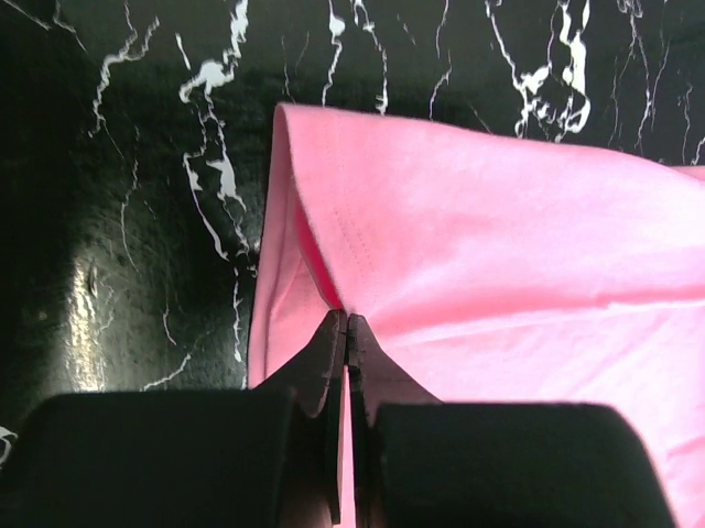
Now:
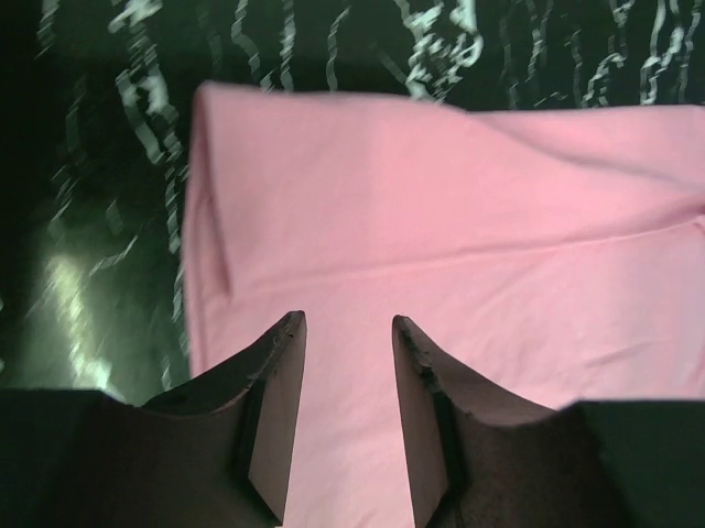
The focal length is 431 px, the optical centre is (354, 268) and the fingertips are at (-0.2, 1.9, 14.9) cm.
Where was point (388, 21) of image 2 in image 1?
[494, 83]
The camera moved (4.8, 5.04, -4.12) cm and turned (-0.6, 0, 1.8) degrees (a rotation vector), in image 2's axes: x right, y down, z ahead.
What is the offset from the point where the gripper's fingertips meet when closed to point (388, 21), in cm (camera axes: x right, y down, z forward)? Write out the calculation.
Match in image 1: (494, 83)
Lens distortion: small
Without the rotation = (494, 83) rotated by (0.6, 0, -1.8) degrees = (489, 73)
Shift in x = 489 − 388 = 101 px
Pixels from centre = 489 − 354 = 135 px
Depth = (focal length × move right − pixels from centre × move ahead) / shift = (431 × 4.8 − 135 × (-4.12)) / 101 = (2068.8 − (-556.2)) / 101 = 2625 / 101 = 26.0 cm
Right of the camera ≈ 2.1 cm
Down from the camera ≈ -15.1 cm
Offset = (right, down, depth) − fingertips = (2.1, -15.1, 26.0) − (-0.2, 1.9, 14.9) = (2.3, -17.0, 11.1) cm
Between the fingers? no
